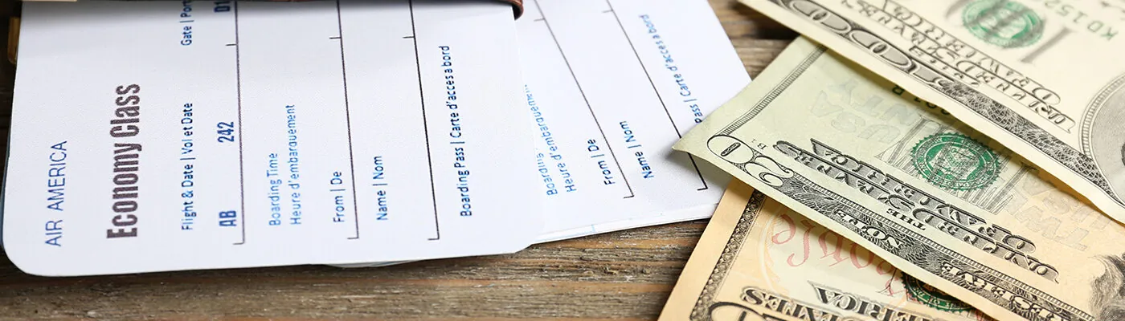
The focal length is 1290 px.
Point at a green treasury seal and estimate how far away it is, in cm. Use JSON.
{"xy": [955, 162], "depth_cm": 23.7}
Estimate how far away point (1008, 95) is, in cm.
24.8
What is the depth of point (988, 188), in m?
0.234
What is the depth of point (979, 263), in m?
0.222
